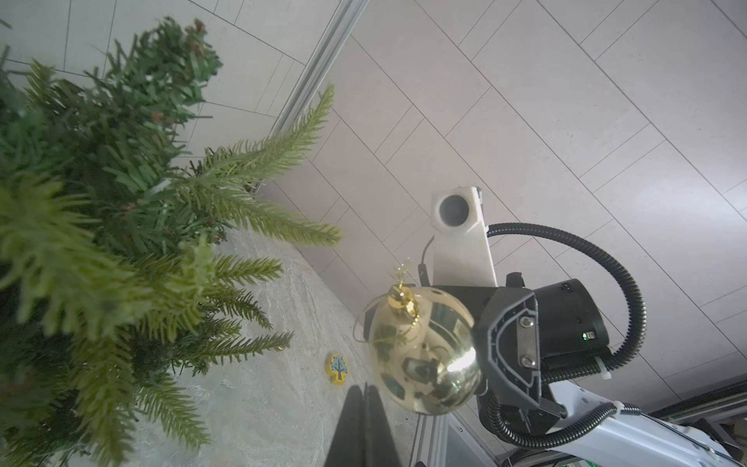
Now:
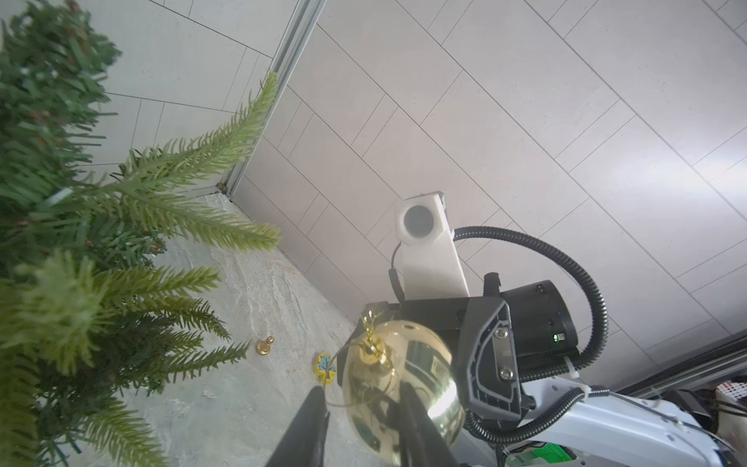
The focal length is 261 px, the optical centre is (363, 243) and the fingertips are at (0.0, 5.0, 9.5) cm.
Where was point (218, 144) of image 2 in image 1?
[280, 147]
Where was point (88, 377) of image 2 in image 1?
[146, 352]
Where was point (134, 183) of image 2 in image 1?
[210, 179]
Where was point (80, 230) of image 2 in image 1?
[160, 217]
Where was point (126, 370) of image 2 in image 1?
[177, 349]
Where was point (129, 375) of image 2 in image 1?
[180, 354]
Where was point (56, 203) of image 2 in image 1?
[158, 192]
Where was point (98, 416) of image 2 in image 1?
[151, 389]
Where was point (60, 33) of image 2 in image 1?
[184, 48]
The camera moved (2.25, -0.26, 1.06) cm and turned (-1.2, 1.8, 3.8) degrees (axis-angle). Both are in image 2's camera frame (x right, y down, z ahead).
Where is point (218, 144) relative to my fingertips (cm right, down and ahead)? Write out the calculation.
In image 1: (280, 147)
Lens distortion: small
With the camera's turn undone = (280, 147) rotated by (1.2, -1.8, -3.8) degrees = (264, 146)
Disparity in x = 264 - 218 = 46 px
Pixels from centre = 264 - 363 = -99 px
Depth = (focal length × move right - pixels from centre × move ahead) / disparity = (261 × 2.25 - (-99) × 1.06) / 46 = (587.25 - (-104.94)) / 46 = 692.19 / 46 = 15.0 cm
Right of the camera ≈ -8.3 cm
Down from the camera ≈ -5.3 cm
From the fingertips = (right, down, depth) - fingertips = (-8.3, -5.3, 15.0) - (0.0, 5.0, 9.5) = (-8.3, -10.3, 5.5) cm
If I closed now, would that point be between the fingertips? no
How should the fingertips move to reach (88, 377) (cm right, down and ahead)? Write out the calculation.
In image 1: (146, 352)
Lens distortion: small
With the camera's turn undone = (146, 352) rotated by (1.2, -1.8, -3.8) degrees = (142, 363)
Disparity in x = 142 - 88 = 54 px
Pixels from centre = 142 - 363 = -221 px
Depth = (focal length × move right - pixels from centre × move ahead) / disparity = (261 × 2.25 - (-221) × 1.06) / 54 = (587.25 - (-234.26)) / 54 = 821.51 / 54 = 15.2 cm
Right of the camera ≈ -16.1 cm
Down from the camera ≈ 7.3 cm
From the fingertips = (right, down, depth) - fingertips = (-16.1, 7.3, 15.2) - (0.0, 5.0, 9.5) = (-16.1, 2.3, 5.7) cm
If I closed now, would that point be between the fingertips? no
